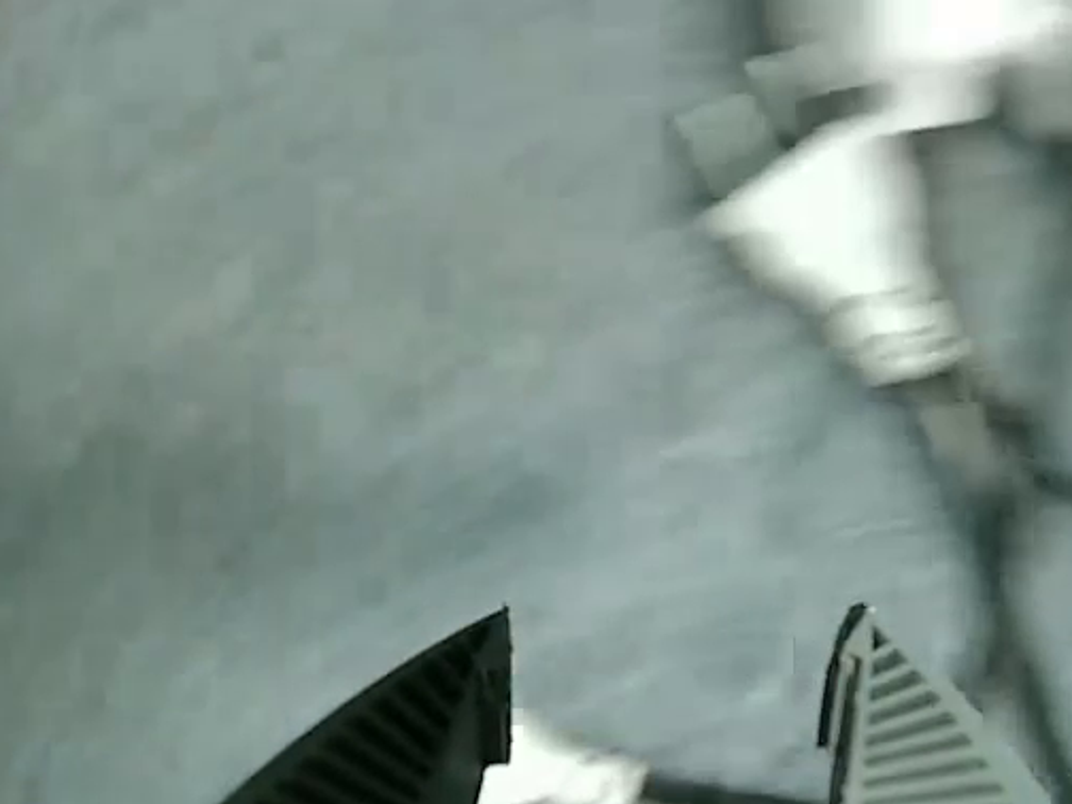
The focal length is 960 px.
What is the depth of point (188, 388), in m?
0.17
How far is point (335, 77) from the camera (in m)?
0.15
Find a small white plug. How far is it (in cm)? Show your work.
Location: (828, 226)
Edges: (784, 155), (942, 369)
Size in pixels = √((942 - 784)² + (369 - 155)²) = 266 px
Actual size ≈ 4.0 cm
Depth = focal length × actual size / size in pixels = 960 × 4.0 / 266 = 14.4 cm
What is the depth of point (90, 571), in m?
0.18
